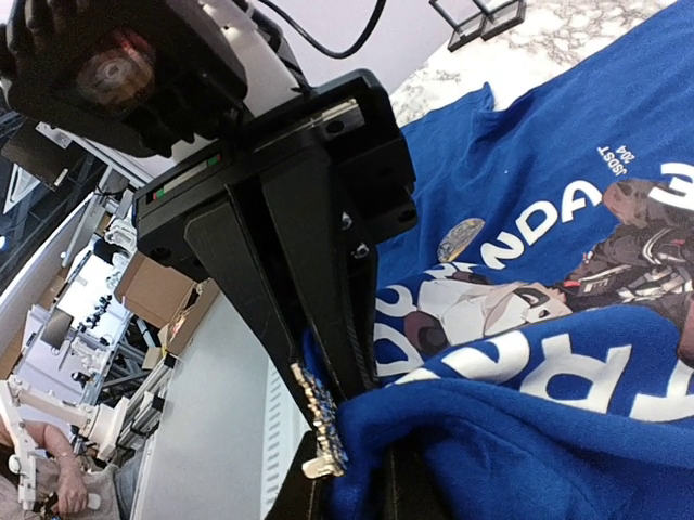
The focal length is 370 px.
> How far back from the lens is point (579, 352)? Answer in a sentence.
The distance between the lens and point (579, 352) is 0.079 m.
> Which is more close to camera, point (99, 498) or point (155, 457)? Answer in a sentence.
Looking at point (99, 498) and point (155, 457), what sits nearer the lens is point (155, 457).
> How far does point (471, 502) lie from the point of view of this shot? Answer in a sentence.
Point (471, 502) has a depth from the camera of 0.068 m.
